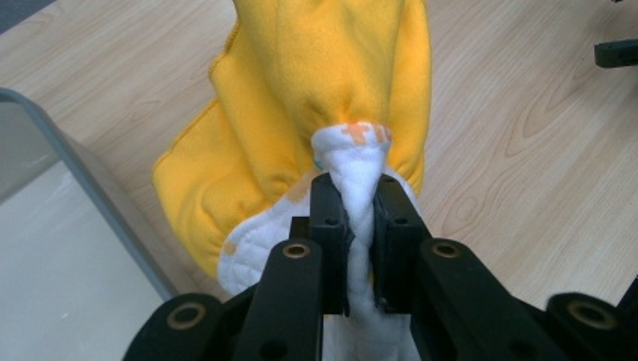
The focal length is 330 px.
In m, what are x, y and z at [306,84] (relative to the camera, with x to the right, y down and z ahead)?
(-0.003, -0.025, 0.087)

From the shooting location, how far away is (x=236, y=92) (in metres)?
0.143

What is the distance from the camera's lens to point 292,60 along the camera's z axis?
8.8cm

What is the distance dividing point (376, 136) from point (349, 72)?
18 millimetres

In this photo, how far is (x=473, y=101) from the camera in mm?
311

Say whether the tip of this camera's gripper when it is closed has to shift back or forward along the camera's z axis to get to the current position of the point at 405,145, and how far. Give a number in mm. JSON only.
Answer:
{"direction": "forward", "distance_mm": 19}

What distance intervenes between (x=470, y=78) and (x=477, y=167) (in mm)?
94

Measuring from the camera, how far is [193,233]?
0.161 meters

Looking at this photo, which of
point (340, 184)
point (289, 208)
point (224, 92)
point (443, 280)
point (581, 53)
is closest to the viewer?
point (443, 280)

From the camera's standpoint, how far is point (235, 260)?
0.146m

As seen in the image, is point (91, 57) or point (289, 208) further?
point (91, 57)

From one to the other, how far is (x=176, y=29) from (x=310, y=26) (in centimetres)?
31.8

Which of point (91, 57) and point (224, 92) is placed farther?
point (91, 57)

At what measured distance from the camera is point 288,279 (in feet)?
0.208

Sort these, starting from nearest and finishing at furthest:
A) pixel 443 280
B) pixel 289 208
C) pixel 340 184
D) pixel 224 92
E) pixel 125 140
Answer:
pixel 443 280, pixel 340 184, pixel 289 208, pixel 224 92, pixel 125 140

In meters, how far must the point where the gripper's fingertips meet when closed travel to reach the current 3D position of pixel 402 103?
0.046

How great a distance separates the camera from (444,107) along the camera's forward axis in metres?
0.309

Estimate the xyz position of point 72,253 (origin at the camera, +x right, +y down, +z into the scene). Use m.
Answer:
(-0.203, 0.061, 0.268)

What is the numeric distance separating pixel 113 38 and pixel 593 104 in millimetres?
486

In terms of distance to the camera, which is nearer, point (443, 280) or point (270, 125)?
point (443, 280)

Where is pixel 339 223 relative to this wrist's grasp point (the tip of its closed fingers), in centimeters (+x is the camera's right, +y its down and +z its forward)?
(-0.5, 0.4, -3.4)

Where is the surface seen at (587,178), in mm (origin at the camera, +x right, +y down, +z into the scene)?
(238, -1, 285)

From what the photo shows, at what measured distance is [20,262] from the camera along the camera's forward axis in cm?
26.5

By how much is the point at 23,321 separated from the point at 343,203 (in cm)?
30.4

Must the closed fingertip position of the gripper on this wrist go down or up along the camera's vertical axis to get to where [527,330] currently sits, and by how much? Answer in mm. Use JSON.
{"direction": "down", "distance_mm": 17}

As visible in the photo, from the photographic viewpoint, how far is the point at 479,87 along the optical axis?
12.42 inches

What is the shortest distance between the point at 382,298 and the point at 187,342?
1.91 inches
